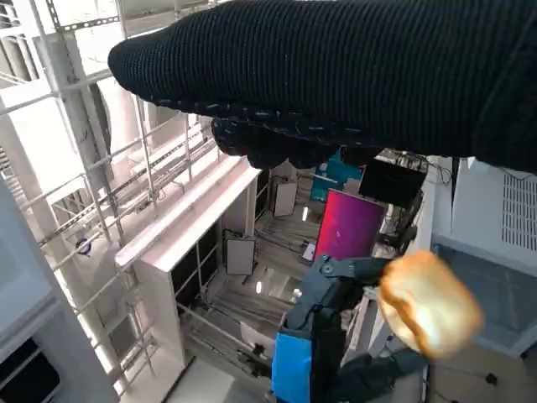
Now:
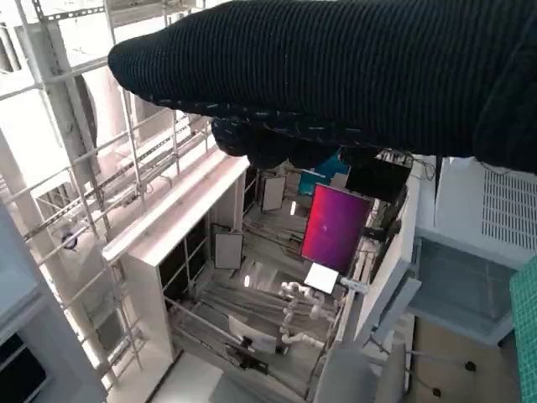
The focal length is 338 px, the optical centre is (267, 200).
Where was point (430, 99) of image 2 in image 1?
on the gripper
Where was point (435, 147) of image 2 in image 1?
on the gripper
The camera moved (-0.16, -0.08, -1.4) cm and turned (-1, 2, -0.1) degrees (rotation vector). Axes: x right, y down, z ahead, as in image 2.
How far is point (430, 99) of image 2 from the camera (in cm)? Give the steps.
Match in image 1: it moves with the camera, so can't triangulate
Depth by eye ≈ 6.0 cm
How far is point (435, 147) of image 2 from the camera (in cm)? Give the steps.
Match in image 1: it moves with the camera, so can't triangulate
Depth by eye ≈ 6.5 cm
